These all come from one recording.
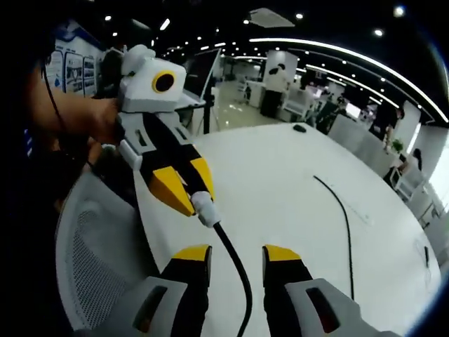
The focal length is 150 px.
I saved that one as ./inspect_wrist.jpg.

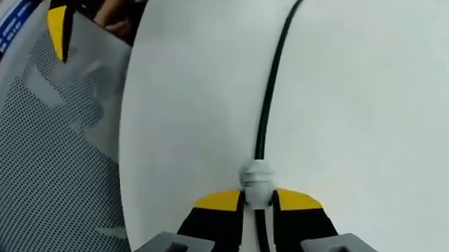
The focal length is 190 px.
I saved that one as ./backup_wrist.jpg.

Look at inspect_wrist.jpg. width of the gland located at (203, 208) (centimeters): 1.7
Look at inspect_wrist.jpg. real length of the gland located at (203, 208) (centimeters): 3.1
